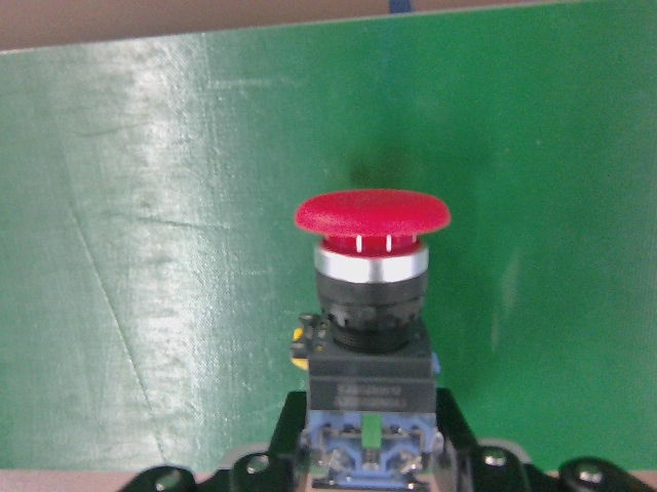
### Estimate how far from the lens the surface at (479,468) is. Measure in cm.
Maybe 10.8 cm.

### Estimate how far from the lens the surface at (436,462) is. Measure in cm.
Maybe 13.3 cm.

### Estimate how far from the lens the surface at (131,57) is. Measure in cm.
Maybe 14.4 cm.

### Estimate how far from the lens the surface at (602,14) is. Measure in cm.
Maybe 13.0 cm.

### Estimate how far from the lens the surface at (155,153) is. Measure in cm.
Maybe 15.2 cm.

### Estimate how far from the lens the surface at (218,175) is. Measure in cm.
Maybe 15.2 cm.

